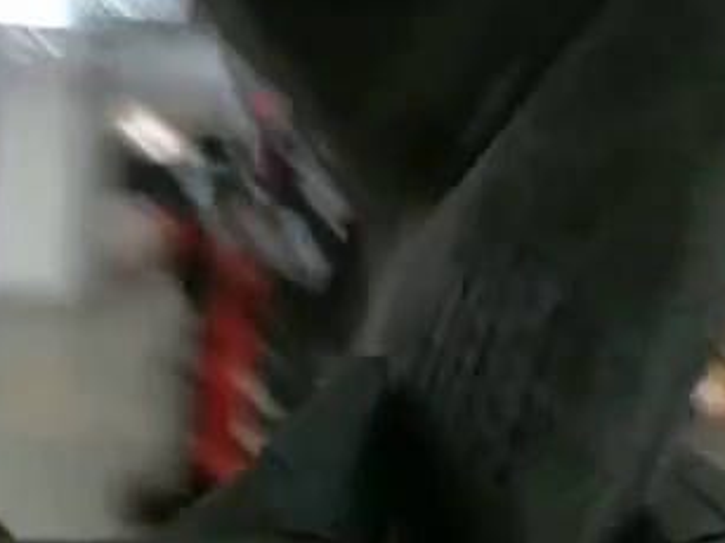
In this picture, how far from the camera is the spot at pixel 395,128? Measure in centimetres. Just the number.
11.2
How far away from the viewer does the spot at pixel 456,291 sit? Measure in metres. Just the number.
0.085
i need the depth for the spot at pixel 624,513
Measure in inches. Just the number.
2.7
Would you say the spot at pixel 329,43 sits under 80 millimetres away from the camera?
no
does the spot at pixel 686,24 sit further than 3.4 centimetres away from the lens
yes
